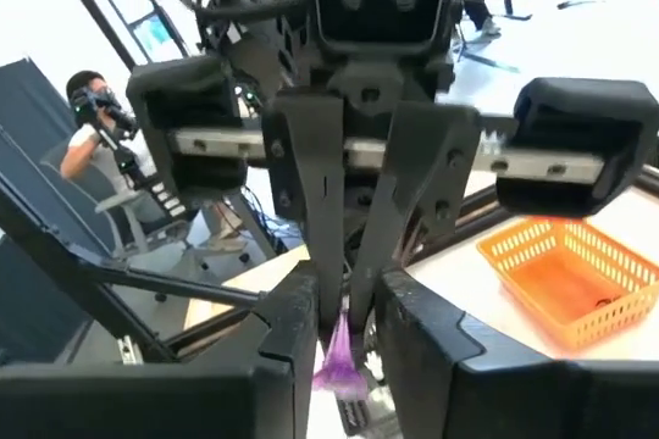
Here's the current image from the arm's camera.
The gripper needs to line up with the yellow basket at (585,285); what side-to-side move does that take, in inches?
11.2 to the right
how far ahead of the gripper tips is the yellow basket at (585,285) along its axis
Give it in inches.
11.2
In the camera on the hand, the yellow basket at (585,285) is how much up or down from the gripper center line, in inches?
6.5 down
